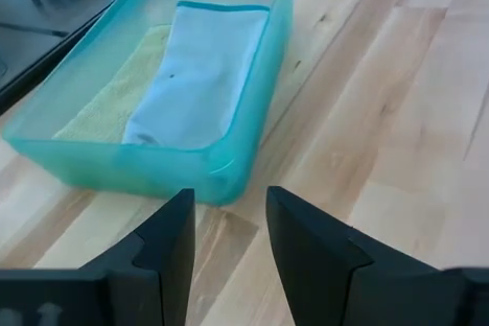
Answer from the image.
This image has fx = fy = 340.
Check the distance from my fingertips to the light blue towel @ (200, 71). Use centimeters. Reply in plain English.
Right now, the light blue towel @ (200, 71) is 18.6 cm from the gripper tips.
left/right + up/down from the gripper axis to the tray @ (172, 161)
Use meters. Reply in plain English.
The in-plane displacement from the gripper axis to the tray @ (172, 161) amounts to 0.025 m to the left and 0.023 m down.
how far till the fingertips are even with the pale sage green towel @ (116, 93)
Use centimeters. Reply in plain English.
The forward distance from the fingertips along the gripper's axis to the pale sage green towel @ (116, 93) is 20.2 cm.
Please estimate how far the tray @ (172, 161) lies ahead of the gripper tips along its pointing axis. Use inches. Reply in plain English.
For the fingertips to be even with the tray @ (172, 161), the arm must advance 3.4 in.
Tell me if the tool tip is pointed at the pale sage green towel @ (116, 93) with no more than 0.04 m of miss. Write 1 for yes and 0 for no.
0
